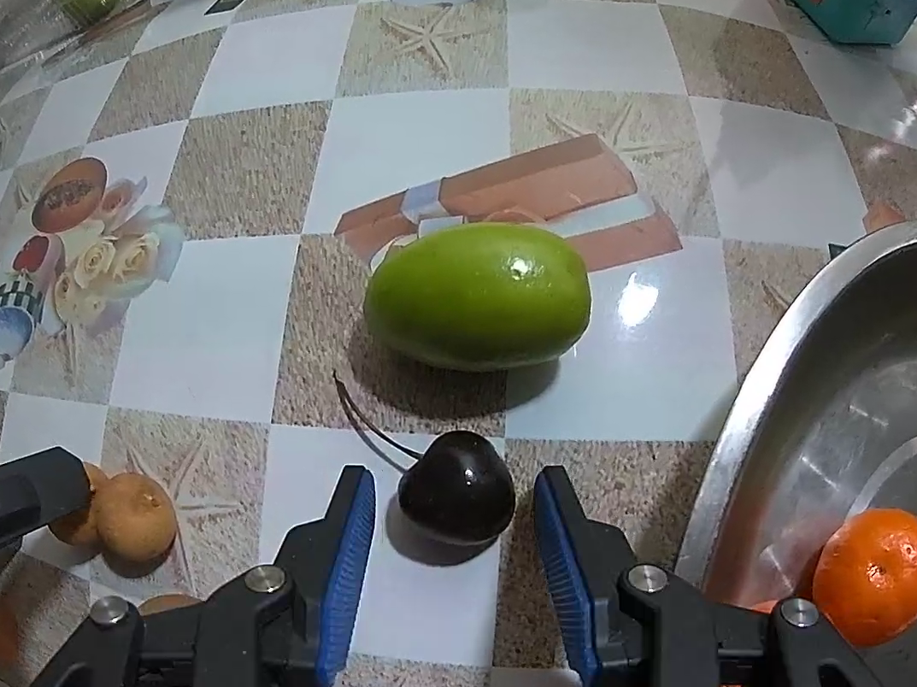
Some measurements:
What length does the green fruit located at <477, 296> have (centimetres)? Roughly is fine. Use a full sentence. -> The true length of the green fruit located at <477, 296>, not its pixel size, is 5 cm.
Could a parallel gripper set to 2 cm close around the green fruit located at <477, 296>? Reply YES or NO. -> NO.
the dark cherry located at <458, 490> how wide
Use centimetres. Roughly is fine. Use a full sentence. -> The width across the dark cherry located at <458, 490> works out to 3 cm.
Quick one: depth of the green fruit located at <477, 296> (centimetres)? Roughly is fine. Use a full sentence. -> By my estimate, the green fruit located at <477, 296> is 12 cm from the camera.
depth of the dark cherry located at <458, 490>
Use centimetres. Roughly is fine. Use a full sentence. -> Relative to the camera, the dark cherry located at <458, 490> sits at a depth of 12 cm.
